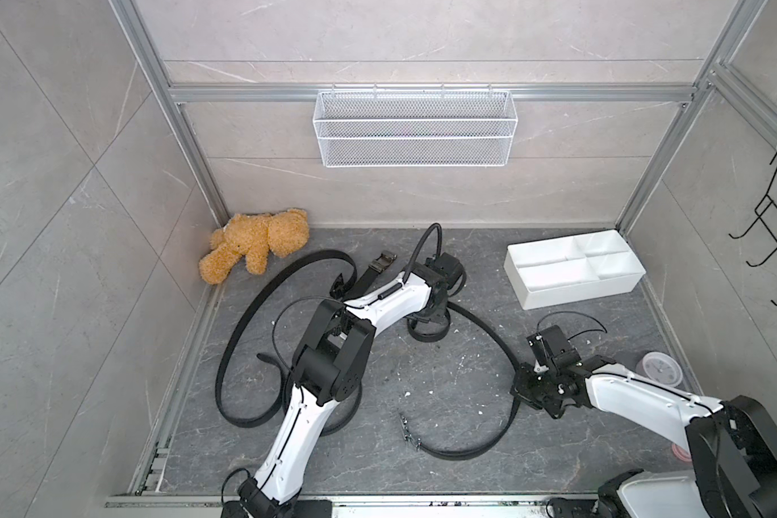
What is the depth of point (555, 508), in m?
0.764
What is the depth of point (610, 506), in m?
0.661
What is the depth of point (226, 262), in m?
1.101
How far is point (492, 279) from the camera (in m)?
1.118
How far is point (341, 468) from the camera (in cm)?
81.7
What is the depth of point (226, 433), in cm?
85.9
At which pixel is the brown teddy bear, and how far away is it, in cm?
(281, 233), 108.1 cm
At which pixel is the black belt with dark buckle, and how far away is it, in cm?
(349, 288), 107.3 cm
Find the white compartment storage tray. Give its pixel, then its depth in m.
(548, 272), 1.080 m
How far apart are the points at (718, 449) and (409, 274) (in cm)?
47.5
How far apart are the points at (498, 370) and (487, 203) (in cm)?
49.4
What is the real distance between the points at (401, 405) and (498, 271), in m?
0.454
